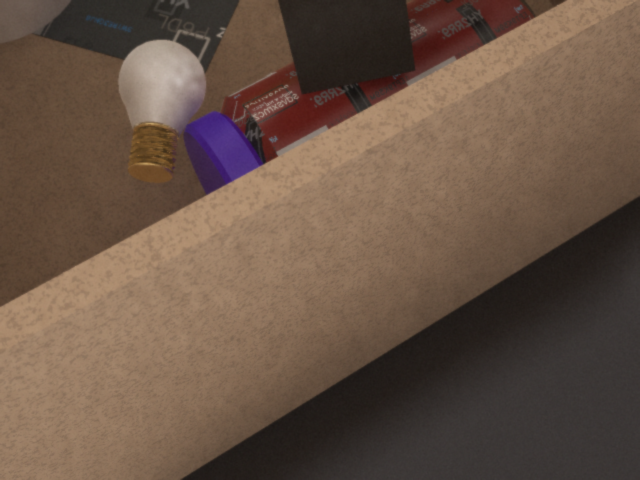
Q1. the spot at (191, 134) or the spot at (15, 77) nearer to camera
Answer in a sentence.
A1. I'd say the spot at (191, 134).

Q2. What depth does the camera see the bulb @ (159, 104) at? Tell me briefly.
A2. Somewhere near 12.6 inches.

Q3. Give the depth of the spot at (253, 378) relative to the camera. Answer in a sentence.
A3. It's 11.0 inches away.

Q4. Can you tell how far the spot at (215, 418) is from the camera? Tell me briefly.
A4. Around 11.4 inches.

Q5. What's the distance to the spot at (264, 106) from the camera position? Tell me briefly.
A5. Close to 12.5 inches.

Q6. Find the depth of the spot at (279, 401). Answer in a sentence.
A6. It's 12.6 inches away.

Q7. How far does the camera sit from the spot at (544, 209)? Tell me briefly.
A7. 12.2 inches from the camera.

